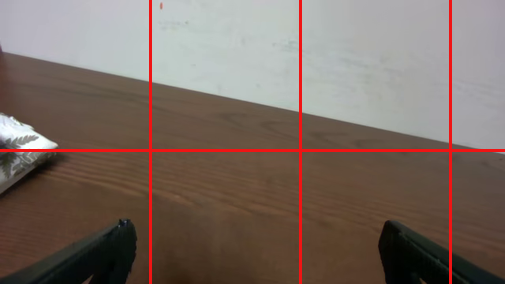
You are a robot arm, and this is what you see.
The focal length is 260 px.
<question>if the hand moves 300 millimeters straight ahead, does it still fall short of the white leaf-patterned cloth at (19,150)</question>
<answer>No.</answer>
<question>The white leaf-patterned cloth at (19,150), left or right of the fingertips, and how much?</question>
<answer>250 millimeters left.</answer>
